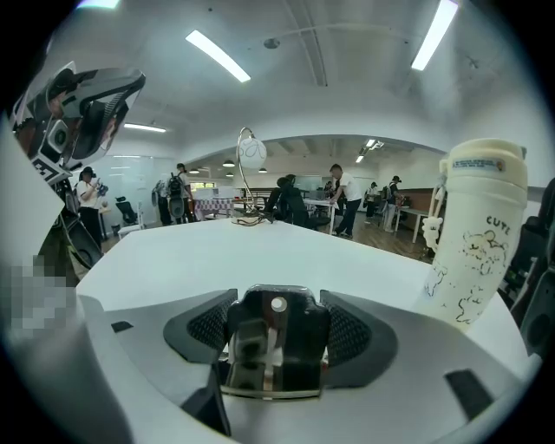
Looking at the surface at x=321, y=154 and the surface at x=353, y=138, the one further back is the surface at x=321, y=154.
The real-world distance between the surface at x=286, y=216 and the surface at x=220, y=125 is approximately 10.7 feet.
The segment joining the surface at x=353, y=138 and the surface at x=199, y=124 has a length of 14.9 feet.
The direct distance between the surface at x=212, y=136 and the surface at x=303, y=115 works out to 8.8 feet.
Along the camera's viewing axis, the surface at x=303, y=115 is 7.4 feet out.
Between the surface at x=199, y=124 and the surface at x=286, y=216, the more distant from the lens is the surface at x=199, y=124.
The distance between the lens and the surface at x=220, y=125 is 9.8 feet.
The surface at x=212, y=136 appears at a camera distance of 10.5 feet.
